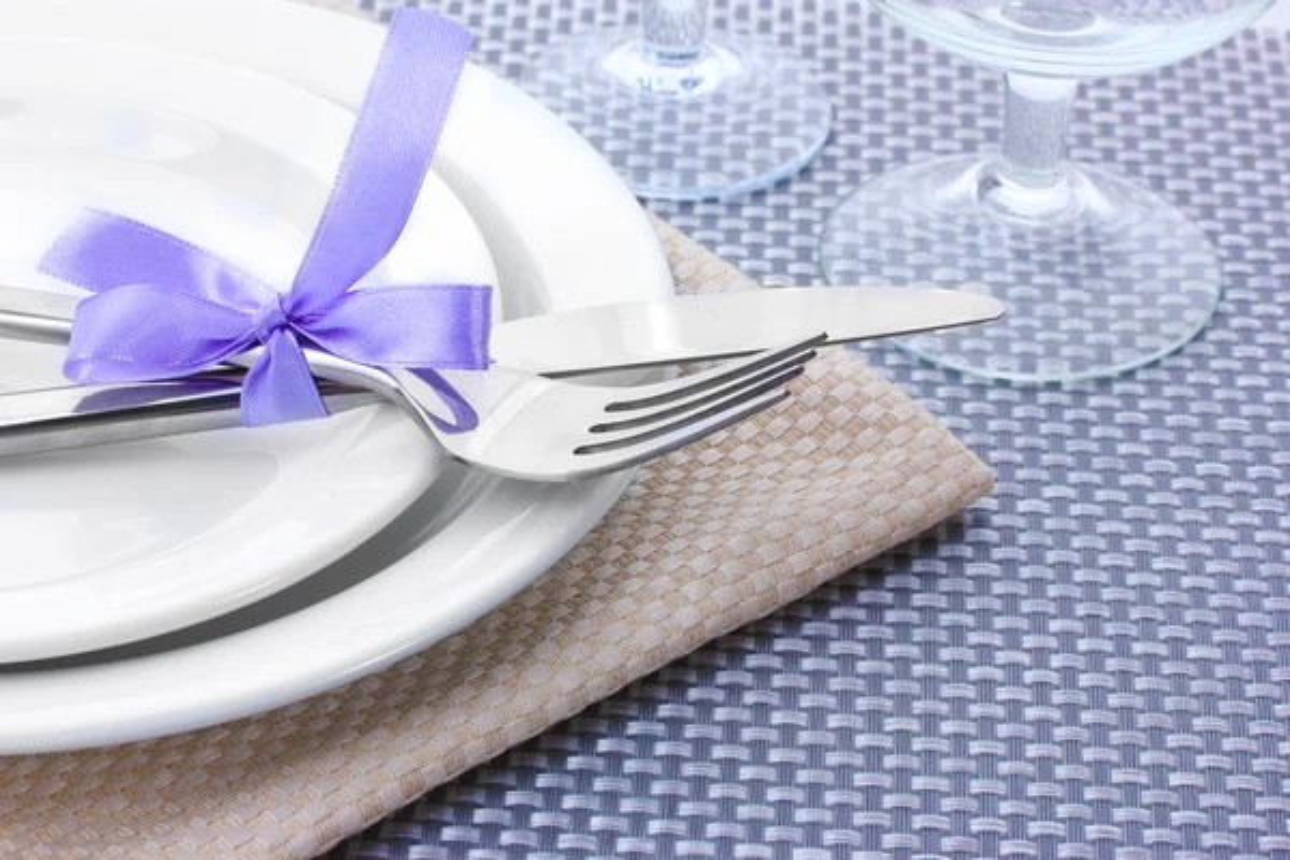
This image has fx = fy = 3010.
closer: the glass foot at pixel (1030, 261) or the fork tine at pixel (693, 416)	The fork tine
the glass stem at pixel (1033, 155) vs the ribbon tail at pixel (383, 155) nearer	The ribbon tail
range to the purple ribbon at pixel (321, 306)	52 centimetres
